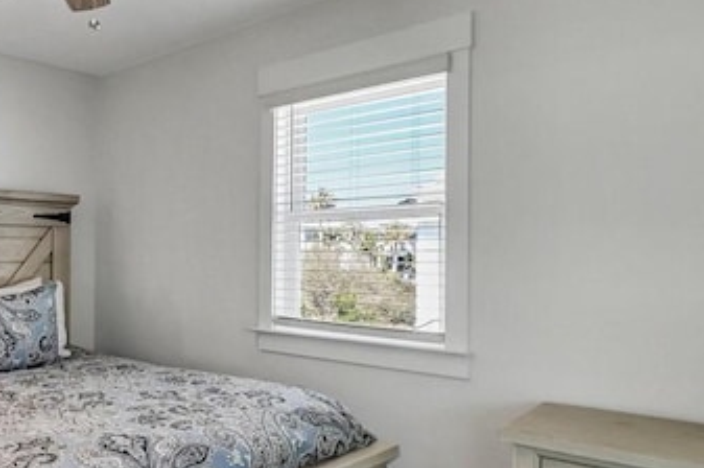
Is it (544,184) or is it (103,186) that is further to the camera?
(103,186)

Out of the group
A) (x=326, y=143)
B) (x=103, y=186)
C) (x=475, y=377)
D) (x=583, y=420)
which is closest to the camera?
(x=583, y=420)

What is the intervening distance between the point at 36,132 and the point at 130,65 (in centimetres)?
72

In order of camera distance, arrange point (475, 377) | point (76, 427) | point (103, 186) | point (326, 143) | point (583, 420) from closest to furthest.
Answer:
point (76, 427)
point (583, 420)
point (475, 377)
point (326, 143)
point (103, 186)

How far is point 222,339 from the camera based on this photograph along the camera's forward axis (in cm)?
344

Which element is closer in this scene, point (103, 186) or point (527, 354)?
point (527, 354)

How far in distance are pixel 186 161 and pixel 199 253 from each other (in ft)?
1.75

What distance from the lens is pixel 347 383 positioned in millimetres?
2988

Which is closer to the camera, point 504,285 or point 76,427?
point 76,427

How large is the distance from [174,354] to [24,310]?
981 mm

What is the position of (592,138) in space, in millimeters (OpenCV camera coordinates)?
(812, -325, 2494)

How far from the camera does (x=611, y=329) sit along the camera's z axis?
2.43 meters

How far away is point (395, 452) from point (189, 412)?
0.84m

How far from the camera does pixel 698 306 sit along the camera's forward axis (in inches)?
90.6

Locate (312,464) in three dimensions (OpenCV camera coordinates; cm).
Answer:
(-14, 79, 221)

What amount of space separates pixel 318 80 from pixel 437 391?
4.88 feet

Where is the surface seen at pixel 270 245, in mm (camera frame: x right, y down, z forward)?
(-420, 60, 3270)

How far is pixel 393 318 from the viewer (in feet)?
9.63

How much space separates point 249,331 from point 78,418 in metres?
1.38

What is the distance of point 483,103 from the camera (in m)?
2.69

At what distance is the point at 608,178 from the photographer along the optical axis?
2.46 metres

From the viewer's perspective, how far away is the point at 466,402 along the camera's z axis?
2.69 meters

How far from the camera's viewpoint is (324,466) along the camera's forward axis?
2.23 metres
